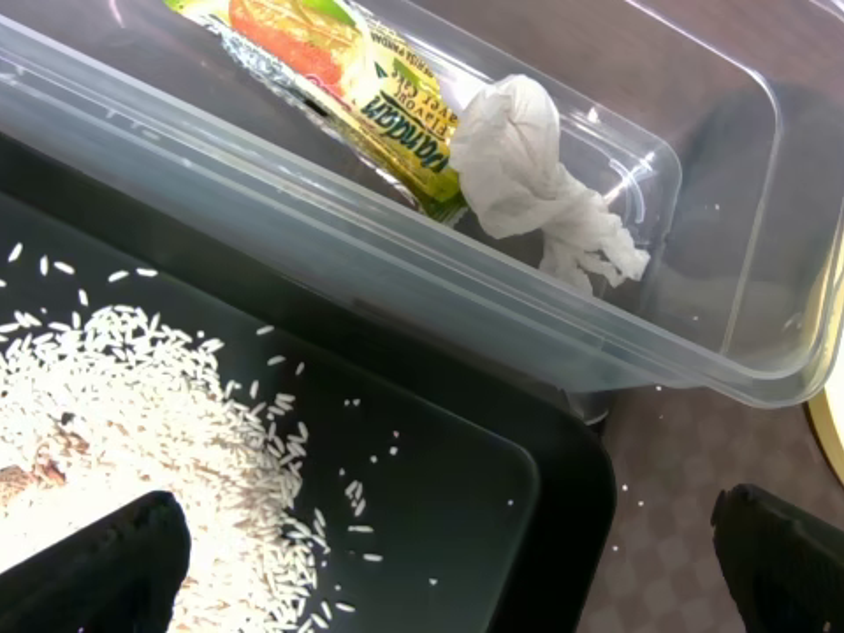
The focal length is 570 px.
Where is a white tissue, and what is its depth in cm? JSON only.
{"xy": [540, 167], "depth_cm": 19.7}
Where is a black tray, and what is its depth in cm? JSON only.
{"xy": [461, 510], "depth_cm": 21.1}
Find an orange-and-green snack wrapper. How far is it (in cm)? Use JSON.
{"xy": [356, 88], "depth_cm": 23.0}
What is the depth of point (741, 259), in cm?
18.6
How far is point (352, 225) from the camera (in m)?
0.135
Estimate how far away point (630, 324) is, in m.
0.131
